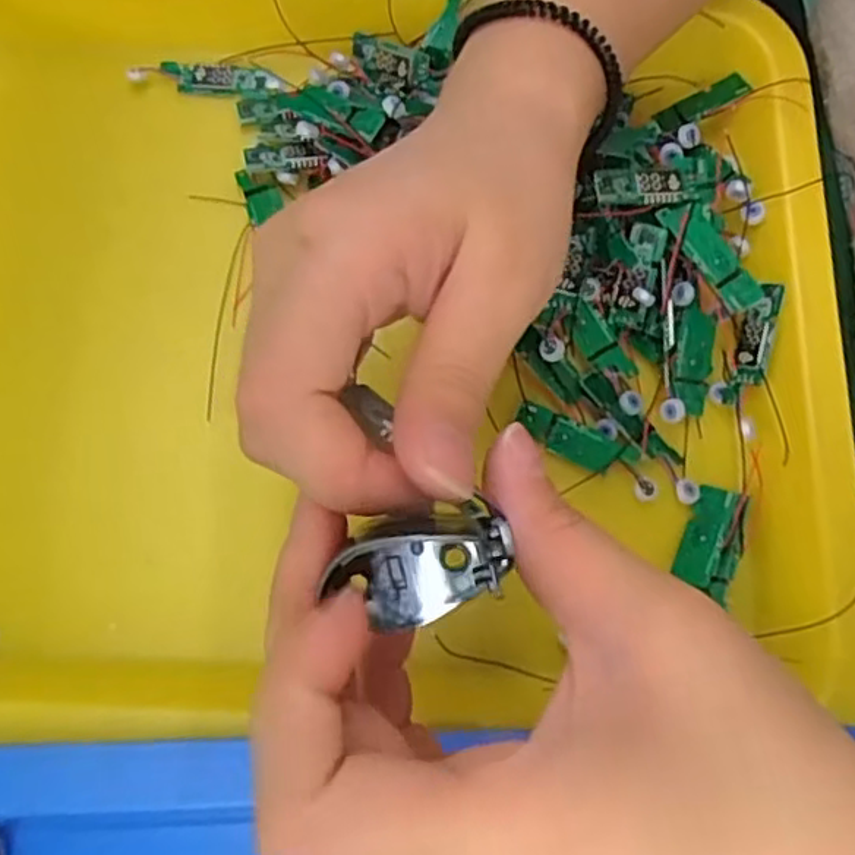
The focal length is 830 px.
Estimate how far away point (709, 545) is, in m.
0.261
